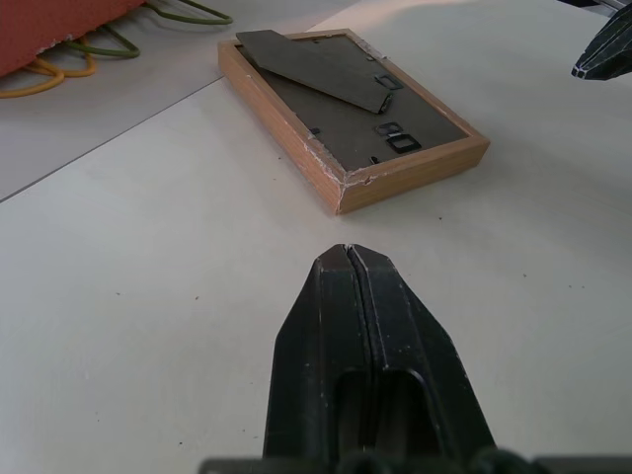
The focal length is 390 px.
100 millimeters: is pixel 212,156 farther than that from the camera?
Yes.
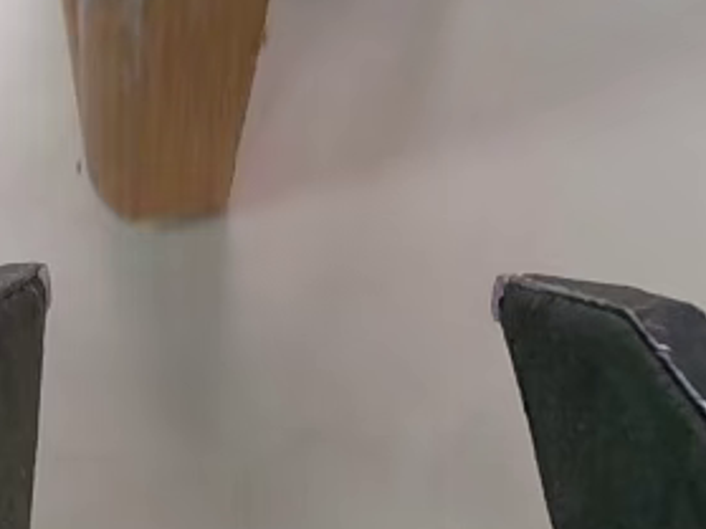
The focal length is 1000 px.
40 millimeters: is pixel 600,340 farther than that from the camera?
Yes.
